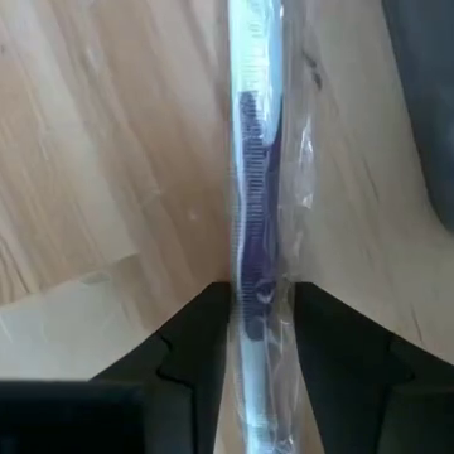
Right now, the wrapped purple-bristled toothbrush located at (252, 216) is 2.2 cm from the gripper tips.
